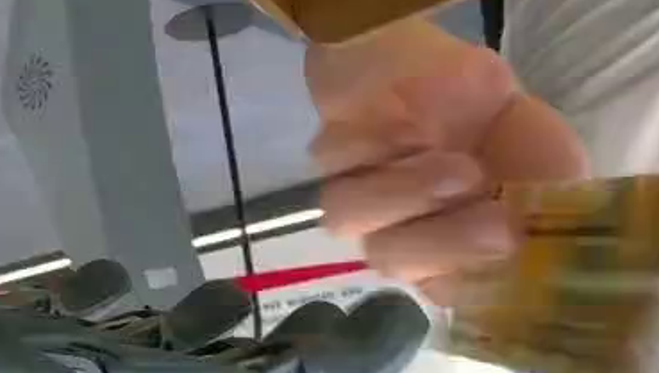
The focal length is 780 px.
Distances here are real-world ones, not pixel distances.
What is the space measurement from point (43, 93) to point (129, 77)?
0.147m

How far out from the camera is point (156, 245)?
1.202 metres

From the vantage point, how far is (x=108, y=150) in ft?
3.863

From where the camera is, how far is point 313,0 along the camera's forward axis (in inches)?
7.16

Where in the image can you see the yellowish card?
[577, 277]

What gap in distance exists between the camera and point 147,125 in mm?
1271

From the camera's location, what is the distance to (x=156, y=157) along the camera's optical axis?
1.267m

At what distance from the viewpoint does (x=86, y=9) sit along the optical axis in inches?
47.12

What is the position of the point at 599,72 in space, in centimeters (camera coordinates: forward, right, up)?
(67.5, 21.6, 9.5)

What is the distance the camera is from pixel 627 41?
0.668 m

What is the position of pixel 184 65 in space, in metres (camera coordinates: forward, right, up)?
(2.690, -0.518, 0.433)

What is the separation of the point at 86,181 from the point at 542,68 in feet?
2.329

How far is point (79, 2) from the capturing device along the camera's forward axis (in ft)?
3.883
